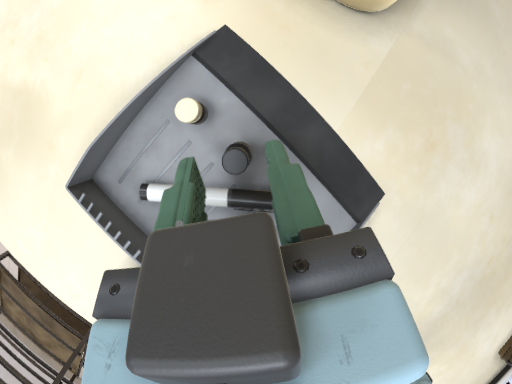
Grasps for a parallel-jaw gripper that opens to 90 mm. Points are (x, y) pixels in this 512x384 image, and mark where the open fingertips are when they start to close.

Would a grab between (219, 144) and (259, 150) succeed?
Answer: Yes

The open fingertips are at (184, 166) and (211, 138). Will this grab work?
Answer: No

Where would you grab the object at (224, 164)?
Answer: [[215, 144], [260, 169]]

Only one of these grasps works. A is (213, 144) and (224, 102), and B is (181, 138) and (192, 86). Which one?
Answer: B

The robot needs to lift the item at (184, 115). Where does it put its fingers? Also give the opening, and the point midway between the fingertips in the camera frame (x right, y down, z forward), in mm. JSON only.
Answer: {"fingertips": [[188, 135], [204, 91]], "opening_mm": 42, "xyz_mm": [-53, -70, 209]}

